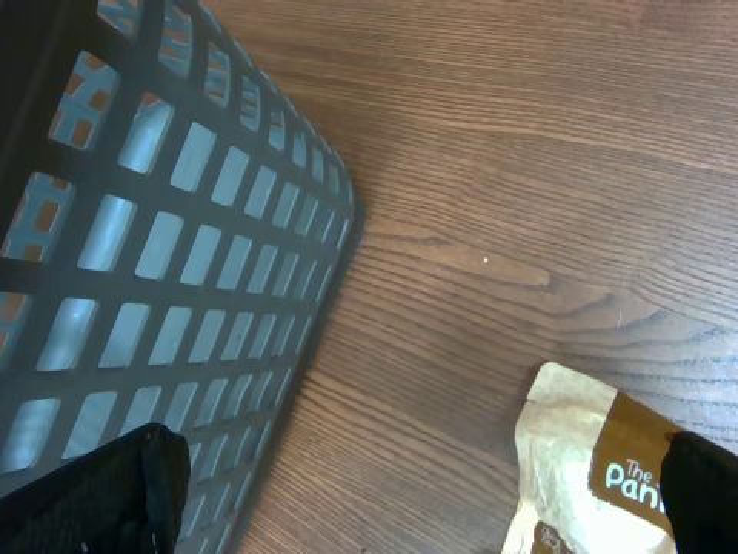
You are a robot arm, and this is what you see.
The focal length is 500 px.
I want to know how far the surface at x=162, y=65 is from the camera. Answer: 0.173m
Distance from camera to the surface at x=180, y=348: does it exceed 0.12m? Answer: Yes
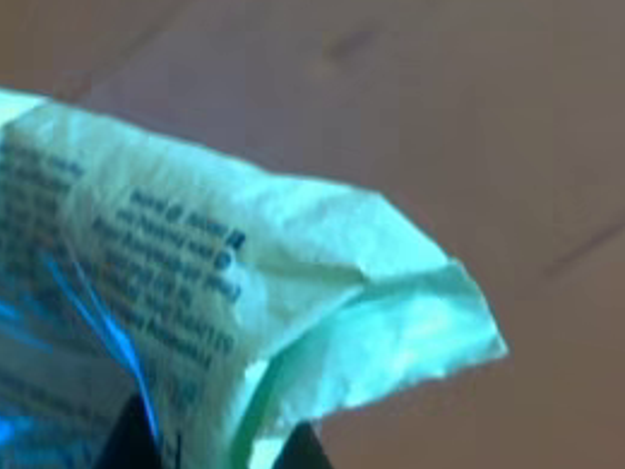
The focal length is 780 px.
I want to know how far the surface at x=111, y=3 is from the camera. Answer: 0.236m
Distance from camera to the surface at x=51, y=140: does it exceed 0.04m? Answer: Yes
